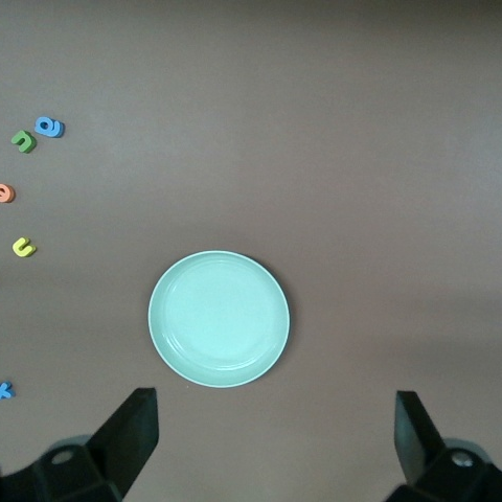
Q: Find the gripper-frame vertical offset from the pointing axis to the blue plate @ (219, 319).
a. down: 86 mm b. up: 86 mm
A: a. down: 86 mm
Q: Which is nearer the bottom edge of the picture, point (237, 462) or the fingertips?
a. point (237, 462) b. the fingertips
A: a. point (237, 462)
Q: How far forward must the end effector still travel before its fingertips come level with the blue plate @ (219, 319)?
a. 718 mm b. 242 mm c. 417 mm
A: c. 417 mm
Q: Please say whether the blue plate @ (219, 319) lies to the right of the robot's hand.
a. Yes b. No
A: b. No
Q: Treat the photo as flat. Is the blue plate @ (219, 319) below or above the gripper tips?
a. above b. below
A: a. above
